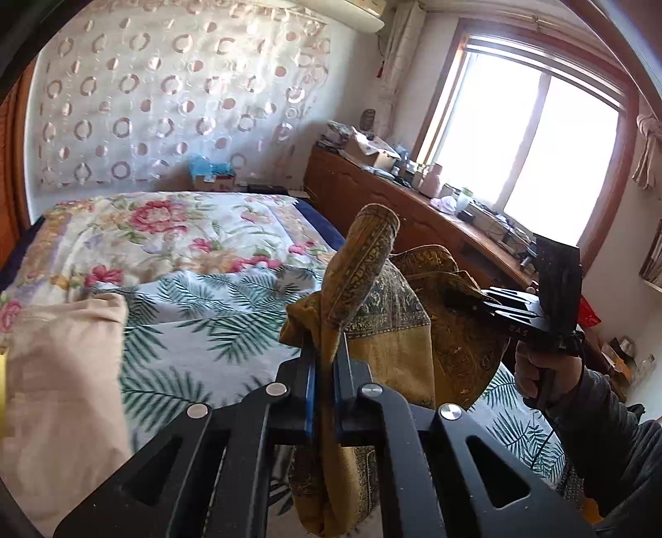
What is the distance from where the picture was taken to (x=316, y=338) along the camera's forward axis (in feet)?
0.32

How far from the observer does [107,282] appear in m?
0.50

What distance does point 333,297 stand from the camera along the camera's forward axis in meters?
0.10

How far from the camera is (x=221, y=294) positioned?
0.62 meters

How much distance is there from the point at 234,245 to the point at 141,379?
2.405ft

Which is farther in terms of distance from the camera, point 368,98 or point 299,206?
point 368,98

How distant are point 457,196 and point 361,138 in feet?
2.57

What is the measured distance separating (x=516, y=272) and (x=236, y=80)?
202.5 centimetres

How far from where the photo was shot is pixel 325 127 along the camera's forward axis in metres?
1.87

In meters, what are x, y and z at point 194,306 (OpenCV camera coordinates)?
(-0.293, 0.061, 0.524)

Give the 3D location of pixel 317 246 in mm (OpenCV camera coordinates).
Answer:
(-28, -134, 1043)

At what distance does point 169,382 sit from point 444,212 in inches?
57.84

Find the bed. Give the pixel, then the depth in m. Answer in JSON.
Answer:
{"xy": [198, 331], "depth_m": 0.250}

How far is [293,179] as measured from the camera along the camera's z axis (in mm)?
2047

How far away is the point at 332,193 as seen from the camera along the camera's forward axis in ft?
6.13

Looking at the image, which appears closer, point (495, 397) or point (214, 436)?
point (214, 436)

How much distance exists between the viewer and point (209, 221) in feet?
3.10

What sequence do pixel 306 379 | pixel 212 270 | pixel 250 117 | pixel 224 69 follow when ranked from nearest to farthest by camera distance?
pixel 306 379 → pixel 212 270 → pixel 224 69 → pixel 250 117
